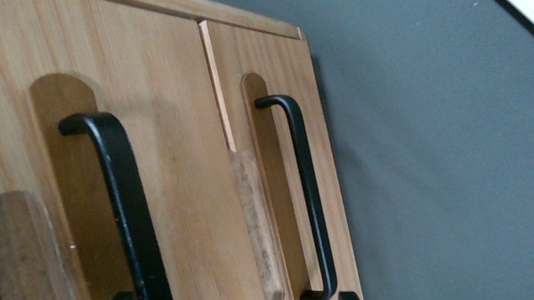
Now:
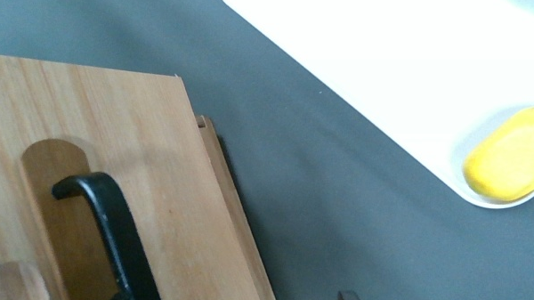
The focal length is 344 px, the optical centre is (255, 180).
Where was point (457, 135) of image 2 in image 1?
out of view
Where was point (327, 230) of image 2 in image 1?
[440, 180]
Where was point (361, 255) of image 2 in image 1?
[482, 214]
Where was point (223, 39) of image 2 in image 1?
out of view
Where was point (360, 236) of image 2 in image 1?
[486, 191]
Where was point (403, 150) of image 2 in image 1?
out of view
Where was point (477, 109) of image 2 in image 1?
out of view
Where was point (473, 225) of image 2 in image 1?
out of view
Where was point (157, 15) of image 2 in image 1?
out of view
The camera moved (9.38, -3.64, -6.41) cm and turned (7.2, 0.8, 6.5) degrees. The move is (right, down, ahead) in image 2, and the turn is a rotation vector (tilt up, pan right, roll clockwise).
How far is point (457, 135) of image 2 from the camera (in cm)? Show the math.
Same point in image 1: out of view, so can't triangulate
Depth by eye: about 30.3 cm
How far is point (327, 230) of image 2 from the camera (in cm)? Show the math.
Same point in image 1: (440, 180)
Lens distortion: small
With the camera's turn undone = (440, 180) rotated by (-7.2, -0.8, -6.5) degrees = (436, 202)
Shift in x = 436 - 327 = 109 px
Pixels from centre = 436 - 255 = 181 px
Depth = (focal length * move right - pixels from centre * move ahead) / shift = (344 * 9.38 - 181 * (-6.41)) / 109 = (3226.72 - (-1160.21)) / 109 = 4386.93 / 109 = 40.2 cm
